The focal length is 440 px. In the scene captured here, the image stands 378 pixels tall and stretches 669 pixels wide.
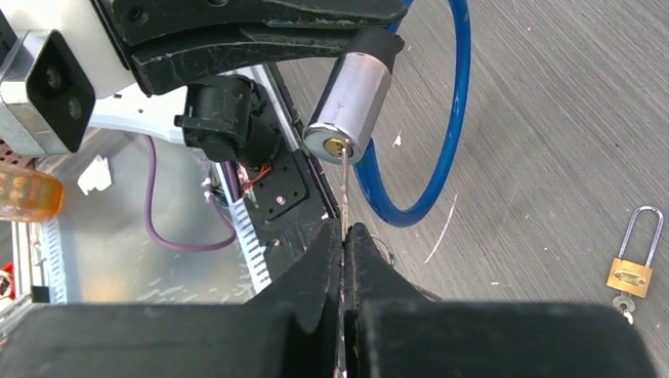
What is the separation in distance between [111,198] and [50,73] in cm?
60.6

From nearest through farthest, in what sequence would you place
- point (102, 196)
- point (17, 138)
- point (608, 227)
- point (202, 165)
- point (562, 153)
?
point (17, 138)
point (608, 227)
point (562, 153)
point (202, 165)
point (102, 196)

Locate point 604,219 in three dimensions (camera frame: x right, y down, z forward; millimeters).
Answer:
(247, 28, 393)

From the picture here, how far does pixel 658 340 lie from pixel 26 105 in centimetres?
45.2

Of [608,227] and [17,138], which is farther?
[608,227]

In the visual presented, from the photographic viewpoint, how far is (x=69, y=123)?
193mm

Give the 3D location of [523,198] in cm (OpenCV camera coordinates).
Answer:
(18.7, 0.9, 43.2)

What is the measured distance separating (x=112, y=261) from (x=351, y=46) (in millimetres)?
638

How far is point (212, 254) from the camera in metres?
0.599

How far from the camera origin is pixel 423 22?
539 mm

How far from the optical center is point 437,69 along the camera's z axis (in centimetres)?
51.3

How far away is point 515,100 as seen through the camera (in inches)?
18.08

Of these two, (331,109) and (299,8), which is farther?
(299,8)

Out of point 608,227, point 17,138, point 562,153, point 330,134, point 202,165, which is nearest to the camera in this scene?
point 330,134

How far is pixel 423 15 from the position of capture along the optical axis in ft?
1.777

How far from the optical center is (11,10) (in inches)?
6.95

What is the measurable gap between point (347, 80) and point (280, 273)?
15.95 inches

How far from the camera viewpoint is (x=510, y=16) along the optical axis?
19.13 inches

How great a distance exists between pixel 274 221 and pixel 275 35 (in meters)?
0.381

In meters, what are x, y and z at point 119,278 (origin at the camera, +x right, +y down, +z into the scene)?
(-0.320, 0.132, 0.673)

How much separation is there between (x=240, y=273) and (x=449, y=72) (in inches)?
13.96

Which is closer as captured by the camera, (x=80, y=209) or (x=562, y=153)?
(x=562, y=153)

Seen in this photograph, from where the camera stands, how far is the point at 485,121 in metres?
0.470
